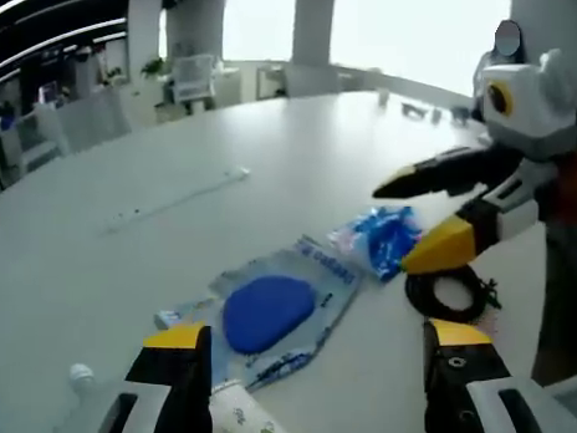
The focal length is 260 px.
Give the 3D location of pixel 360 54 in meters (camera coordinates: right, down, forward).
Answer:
(0.676, -1.606, 2.183)

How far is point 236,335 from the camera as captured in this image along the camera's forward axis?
233mm

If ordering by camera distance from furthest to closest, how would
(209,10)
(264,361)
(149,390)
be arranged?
1. (209,10)
2. (264,361)
3. (149,390)

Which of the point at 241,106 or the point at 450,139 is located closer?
the point at 450,139

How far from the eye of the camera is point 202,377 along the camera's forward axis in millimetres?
77

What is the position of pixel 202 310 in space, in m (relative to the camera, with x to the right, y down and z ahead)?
(-0.091, 0.097, 0.252)

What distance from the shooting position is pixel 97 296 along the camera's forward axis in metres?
0.264

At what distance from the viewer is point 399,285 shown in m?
0.297

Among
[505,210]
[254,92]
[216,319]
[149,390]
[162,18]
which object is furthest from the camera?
[162,18]

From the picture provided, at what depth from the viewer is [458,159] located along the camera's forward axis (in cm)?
19.1

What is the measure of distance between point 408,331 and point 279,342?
0.138 metres

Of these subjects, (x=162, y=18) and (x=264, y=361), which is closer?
(x=264, y=361)

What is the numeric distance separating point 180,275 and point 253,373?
6.27 inches

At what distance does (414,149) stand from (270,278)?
2.045 ft

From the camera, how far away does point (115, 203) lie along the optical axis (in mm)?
437

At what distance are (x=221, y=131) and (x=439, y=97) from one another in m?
1.938

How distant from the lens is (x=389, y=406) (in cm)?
17.8

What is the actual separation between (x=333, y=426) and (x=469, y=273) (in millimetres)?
258

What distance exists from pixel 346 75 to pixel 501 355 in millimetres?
2651

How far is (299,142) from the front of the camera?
0.687 m

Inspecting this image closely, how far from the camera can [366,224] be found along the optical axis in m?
0.385

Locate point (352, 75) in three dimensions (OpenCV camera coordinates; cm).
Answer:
(61.5, -140.7, 230.5)

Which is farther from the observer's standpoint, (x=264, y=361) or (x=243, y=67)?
(x=243, y=67)
